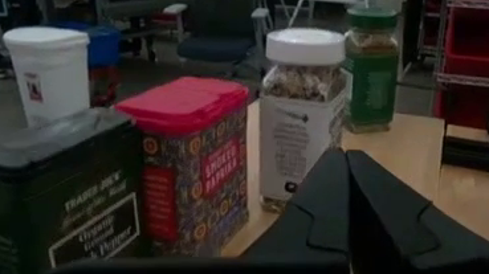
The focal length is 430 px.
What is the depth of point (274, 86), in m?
0.237
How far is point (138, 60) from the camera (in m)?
4.206
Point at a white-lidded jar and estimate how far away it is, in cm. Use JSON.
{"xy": [301, 103], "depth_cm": 23.1}
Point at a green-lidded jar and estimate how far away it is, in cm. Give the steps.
Location: (373, 48)
Opposite edges: (371, 8), (371, 131)
Apparent size = 131 - 8 = 123 px
Physical size ~ 11.1 cm
Distance from the camera = focal length * physical size / apparent size = 430 * 11.1 / 123 = 38.8 cm
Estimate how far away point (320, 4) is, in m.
5.470
